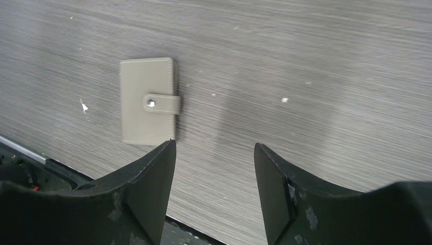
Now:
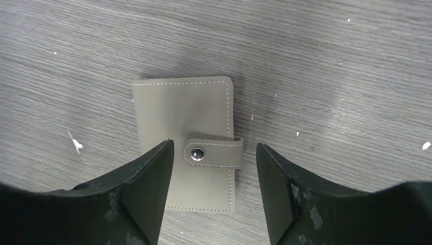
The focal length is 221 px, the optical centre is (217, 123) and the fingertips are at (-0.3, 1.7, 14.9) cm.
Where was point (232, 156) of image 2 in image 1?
[172, 105]
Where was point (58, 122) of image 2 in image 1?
[75, 92]
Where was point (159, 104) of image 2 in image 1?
[133, 74]
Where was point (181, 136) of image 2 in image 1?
[144, 93]
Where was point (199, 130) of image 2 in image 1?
[154, 89]
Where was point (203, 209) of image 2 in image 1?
[154, 142]
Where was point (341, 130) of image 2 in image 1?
[237, 92]
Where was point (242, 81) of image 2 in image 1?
[182, 63]
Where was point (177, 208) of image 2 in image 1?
[138, 142]
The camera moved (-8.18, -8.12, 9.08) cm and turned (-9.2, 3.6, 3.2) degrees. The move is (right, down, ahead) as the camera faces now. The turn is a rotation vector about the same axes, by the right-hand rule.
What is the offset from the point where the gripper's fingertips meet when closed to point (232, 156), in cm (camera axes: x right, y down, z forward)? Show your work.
Match in image 1: (172, 105)
Lens distortion: small
With the camera's turn undone = (172, 105) rotated by (9.2, -3.6, -3.2) degrees = (154, 71)
Shift in y = 71 − 156 = -85 px
Pixels from centre = 71 − 123 = -52 px
Depth = (focal length × move down − pixels from centre × move ahead) ÷ shift = (221 × (-8.12) − (-52) × 9.08) ÷ (-85) = (-1794.52 − (-472.16)) ÷ (-85) = -1322.36 ÷ (-85) = 15.6 cm
Right of the camera = (x − centre x) × depth ÷ focal length = (232 − 217) × 15.6 ÷ 221 = 1.1 cm
Down from the camera = (y − centre y) × depth ÷ focal length = (156 − 123) × 15.6 ÷ 221 = 2.3 cm
Offset = (right, down, depth) − fingertips = (1.1, 2.3, 15.6) − (-0.3, 1.7, 14.9) = (1.4, 0.6, 0.7) cm
Between the fingers? yes
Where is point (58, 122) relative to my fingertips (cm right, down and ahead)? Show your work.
Match in image 1: (75, 92)
Lens distortion: small
With the camera's turn undone = (75, 92) rotated by (9.2, -3.6, -3.2) degrees = (46, 62)
Shift in y = 62 − 122 = -60 px
Pixels from centre = 62 − 123 = -61 px
Depth = (focal length × move down − pixels from centre × move ahead) ÷ shift = (221 × (-8.12) − (-61) × 9.08) ÷ (-60) = (-1794.52 − (-553.88)) ÷ (-60) = -1240.64 ÷ (-60) = 20.7 cm
Right of the camera ≈ -15.1 cm
Down from the camera ≈ -0.1 cm
Offset = (right, down, depth) − fingertips = (-15.1, -0.1, 20.7) − (-0.3, 1.7, 14.9) = (-14.8, -1.8, 5.8) cm
Between the fingers? no
